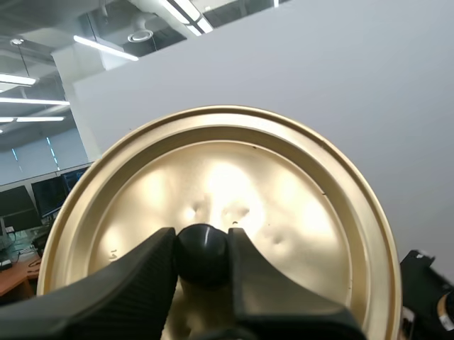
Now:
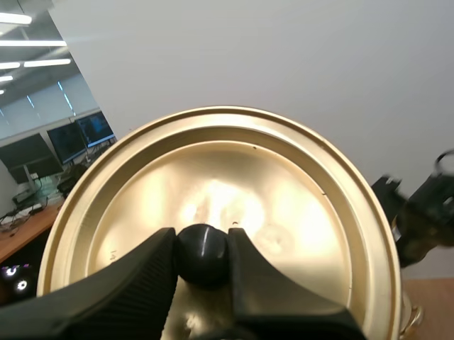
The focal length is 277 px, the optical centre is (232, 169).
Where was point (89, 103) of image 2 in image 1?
[76, 158]
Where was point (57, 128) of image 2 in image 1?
[42, 181]
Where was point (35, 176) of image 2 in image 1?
[11, 229]
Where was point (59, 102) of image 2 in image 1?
[44, 156]
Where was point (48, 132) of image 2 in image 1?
[32, 184]
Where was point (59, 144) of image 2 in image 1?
[41, 198]
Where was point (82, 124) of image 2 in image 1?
[68, 178]
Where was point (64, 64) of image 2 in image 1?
[57, 120]
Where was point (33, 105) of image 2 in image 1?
[17, 158]
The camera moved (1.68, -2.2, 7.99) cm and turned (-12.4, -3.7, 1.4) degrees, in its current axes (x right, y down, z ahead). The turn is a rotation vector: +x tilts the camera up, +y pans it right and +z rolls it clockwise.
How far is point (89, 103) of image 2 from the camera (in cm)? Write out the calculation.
Match in image 1: (76, 158)
Lens distortion: small
Without the rotation = (76, 158) rotated by (12.4, 3.7, -1.4) degrees = (94, 102)
Shift in x = 94 - 89 = 5 px, too small to triangulate
Estimated depth ~ 375.4 cm
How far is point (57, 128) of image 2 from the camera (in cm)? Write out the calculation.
Match in image 1: (42, 181)
Lens distortion: small
Without the rotation = (42, 181) rotated by (12.4, 3.7, -1.4) degrees = (65, 126)
Shift in x = 65 - 57 = 8 px, too small to triangulate
Estimated depth ~ 269.3 cm
